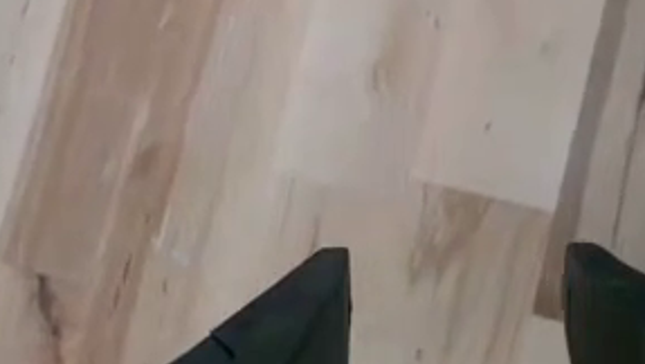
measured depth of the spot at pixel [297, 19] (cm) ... 23.1
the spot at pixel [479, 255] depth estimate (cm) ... 21.6
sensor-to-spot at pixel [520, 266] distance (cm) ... 21.4
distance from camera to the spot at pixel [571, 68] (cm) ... 21.4
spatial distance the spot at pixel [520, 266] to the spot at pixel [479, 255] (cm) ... 1.2
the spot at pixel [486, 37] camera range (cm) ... 21.9
